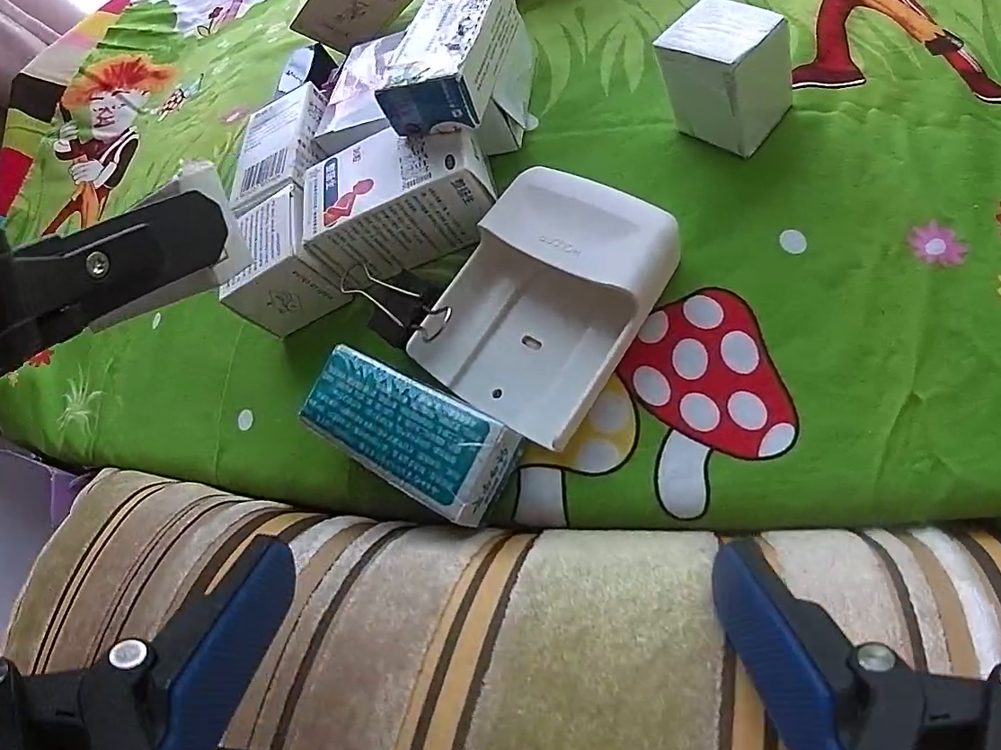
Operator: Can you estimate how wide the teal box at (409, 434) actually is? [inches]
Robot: 1.2 inches
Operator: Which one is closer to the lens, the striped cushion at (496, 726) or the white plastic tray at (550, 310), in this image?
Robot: The striped cushion
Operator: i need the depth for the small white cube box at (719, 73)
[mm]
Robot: 147 millimetres
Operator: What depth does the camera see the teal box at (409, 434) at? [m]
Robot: 0.161 metres
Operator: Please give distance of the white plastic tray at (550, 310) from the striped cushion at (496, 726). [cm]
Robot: 13.0 centimetres
